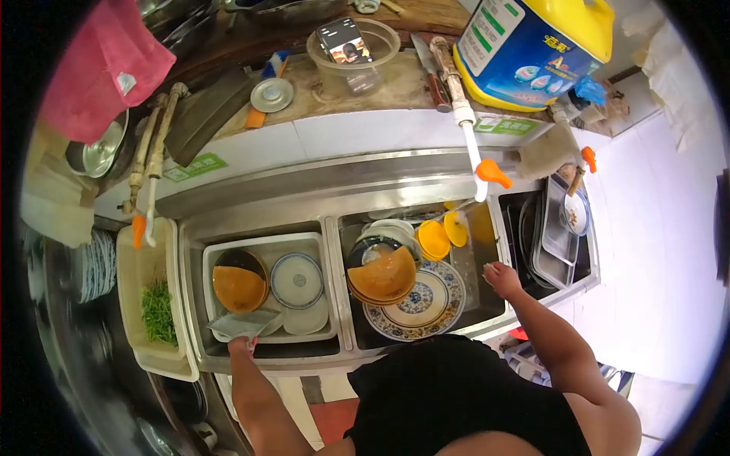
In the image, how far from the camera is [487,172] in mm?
332

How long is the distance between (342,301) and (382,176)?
374mm

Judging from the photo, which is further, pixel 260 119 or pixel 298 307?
pixel 298 307

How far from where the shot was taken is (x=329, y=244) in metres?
0.666

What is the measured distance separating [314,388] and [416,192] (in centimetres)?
128.8

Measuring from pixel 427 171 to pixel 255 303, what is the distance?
0.704 meters

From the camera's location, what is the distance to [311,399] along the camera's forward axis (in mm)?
1140

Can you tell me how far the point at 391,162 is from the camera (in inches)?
23.90

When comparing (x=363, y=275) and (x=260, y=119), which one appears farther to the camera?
(x=363, y=275)

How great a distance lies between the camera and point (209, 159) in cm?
41.7

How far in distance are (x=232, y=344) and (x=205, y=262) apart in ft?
1.116

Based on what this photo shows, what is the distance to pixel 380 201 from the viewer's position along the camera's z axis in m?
0.704

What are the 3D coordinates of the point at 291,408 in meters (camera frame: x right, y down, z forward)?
(-0.573, 1.215, 1.132)

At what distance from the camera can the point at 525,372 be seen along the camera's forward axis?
1016 mm

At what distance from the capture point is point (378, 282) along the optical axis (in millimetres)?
800

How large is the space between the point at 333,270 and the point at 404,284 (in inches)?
10.60

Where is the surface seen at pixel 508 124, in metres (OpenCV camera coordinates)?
(0.326, -0.255, 0.474)

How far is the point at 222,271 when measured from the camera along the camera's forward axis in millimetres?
683

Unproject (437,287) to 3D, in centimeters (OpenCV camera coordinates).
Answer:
(20.9, 21.4, 78.2)

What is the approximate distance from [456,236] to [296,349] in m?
0.720
